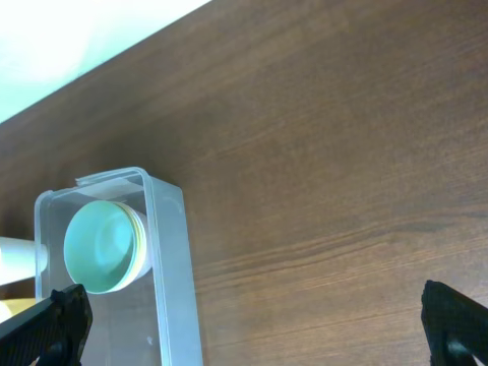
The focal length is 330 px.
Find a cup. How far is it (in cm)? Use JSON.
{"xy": [1, 255], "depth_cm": 48.1}
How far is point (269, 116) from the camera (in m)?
0.448
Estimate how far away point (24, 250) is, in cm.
51.9
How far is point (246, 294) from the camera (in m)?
0.420
